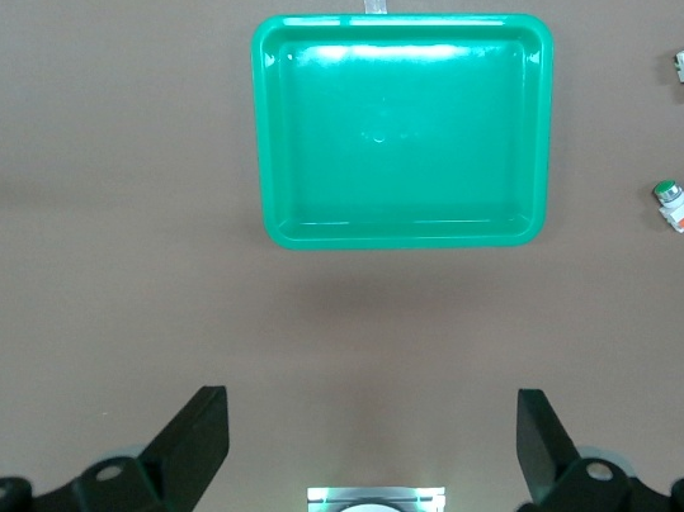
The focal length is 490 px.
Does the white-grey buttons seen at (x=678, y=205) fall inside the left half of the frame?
no

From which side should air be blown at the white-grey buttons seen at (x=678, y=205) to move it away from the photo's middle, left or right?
left

